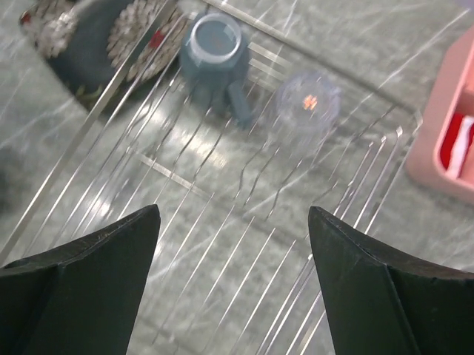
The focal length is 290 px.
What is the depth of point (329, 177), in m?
0.406
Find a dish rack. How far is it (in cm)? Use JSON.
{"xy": [232, 286], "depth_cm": 39.0}
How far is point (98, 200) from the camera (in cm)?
40.7
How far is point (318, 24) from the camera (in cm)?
43.3
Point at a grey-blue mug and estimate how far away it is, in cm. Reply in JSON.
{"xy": [215, 55], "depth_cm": 27.8}
